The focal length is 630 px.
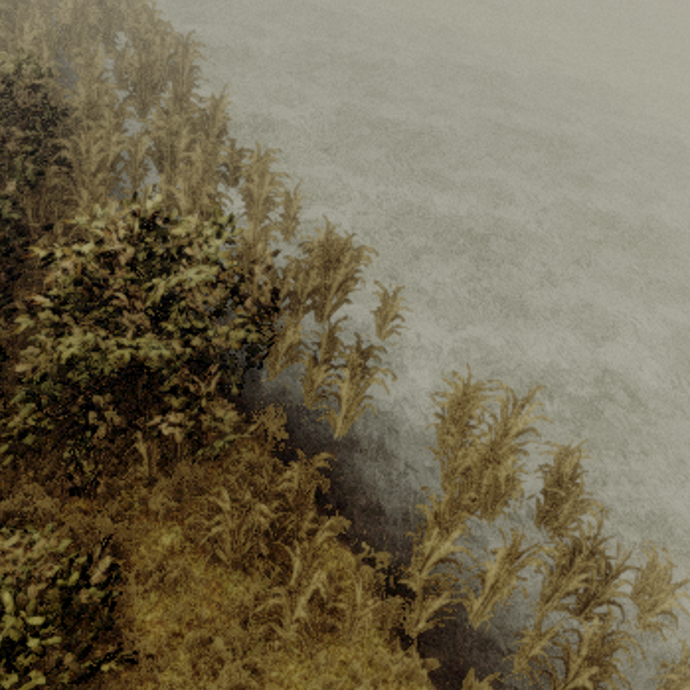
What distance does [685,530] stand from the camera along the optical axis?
32.7 feet

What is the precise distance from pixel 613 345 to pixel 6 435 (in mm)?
10517

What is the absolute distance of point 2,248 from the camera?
32.8ft

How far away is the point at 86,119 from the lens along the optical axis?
1253cm

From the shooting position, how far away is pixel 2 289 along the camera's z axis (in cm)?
1003

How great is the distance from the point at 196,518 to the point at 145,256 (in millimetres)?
3322

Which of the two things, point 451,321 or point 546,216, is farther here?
point 546,216

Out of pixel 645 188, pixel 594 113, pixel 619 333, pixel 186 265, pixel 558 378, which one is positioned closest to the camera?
pixel 186 265

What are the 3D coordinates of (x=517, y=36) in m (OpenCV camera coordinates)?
(8.21, -14.87, 27.70)

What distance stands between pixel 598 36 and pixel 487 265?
25.4 m

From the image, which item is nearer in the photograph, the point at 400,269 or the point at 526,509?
the point at 526,509

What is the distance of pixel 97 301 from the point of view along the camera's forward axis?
28.1 feet

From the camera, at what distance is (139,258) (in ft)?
26.4

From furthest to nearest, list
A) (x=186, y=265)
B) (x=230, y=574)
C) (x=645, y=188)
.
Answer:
1. (x=645, y=188)
2. (x=230, y=574)
3. (x=186, y=265)

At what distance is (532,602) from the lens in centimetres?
891

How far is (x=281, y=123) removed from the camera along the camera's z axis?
17.2 m

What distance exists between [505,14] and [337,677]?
3193 centimetres

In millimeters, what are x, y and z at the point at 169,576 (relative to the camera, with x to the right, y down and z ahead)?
(-1886, 2505, 8155)

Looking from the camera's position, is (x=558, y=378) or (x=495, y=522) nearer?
(x=495, y=522)

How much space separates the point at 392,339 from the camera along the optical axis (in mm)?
12014

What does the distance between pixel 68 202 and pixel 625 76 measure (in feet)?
81.5

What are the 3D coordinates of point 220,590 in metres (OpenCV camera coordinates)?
(-1.38, 2.80, 8.49)

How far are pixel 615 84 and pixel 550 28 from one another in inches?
292
